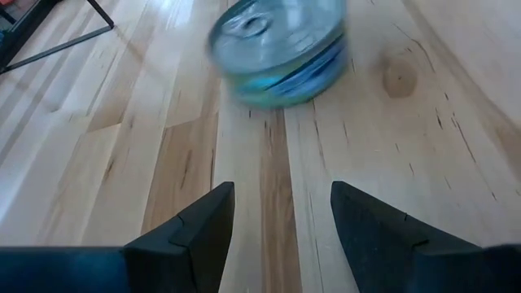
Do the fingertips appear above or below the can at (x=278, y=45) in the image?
below
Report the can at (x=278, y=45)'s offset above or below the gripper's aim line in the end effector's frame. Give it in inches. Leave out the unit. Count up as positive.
2.3
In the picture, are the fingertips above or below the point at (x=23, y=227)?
above
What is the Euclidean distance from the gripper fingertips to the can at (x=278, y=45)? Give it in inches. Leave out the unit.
3.2
